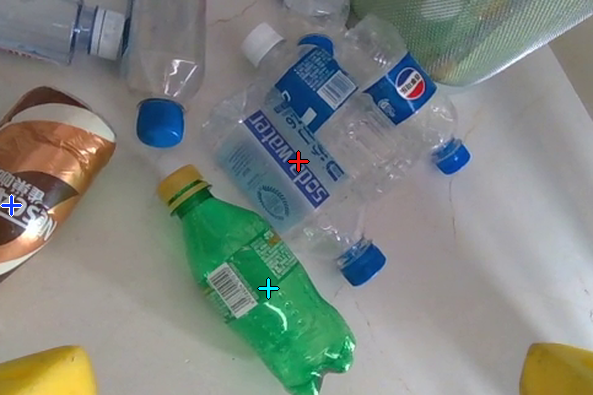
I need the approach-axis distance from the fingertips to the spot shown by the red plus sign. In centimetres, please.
Looks like 23.2 centimeters.
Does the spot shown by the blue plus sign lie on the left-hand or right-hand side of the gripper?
I'm going with left.
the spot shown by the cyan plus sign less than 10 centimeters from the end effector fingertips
No
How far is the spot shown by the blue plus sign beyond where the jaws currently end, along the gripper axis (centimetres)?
Roughly 14.6 centimeters ahead of the tips.
